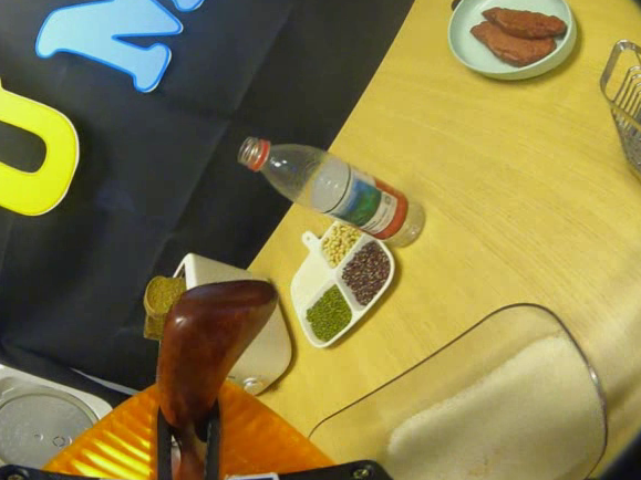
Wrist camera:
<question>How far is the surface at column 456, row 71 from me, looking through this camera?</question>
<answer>About 43.6cm from the camera.</answer>
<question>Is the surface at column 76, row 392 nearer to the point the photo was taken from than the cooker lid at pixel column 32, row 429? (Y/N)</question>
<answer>N.</answer>
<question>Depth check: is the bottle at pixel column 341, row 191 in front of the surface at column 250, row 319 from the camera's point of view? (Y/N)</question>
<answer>N.</answer>
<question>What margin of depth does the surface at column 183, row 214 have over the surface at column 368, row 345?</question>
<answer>Around 31.9cm, I think.</answer>
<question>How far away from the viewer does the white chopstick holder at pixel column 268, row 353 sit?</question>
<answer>It's roughly 46.7cm from the lens.</answer>
